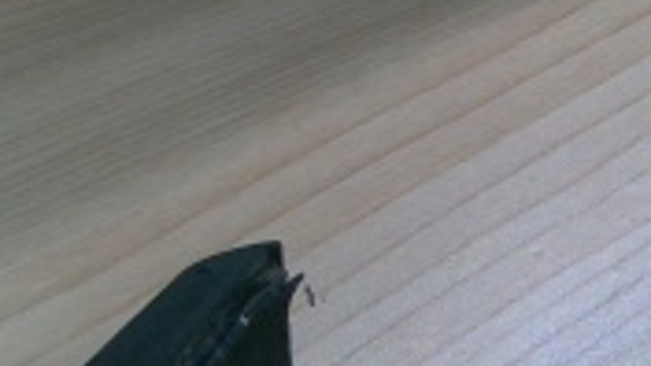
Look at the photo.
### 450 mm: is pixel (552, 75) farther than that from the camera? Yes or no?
no

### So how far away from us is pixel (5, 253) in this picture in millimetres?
170 mm

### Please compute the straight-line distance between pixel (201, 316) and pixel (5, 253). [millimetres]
103 mm

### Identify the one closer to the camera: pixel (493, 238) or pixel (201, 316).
pixel (201, 316)

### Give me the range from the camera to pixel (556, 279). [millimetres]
153 mm

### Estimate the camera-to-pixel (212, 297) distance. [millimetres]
84 mm

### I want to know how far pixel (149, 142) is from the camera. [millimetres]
184 mm

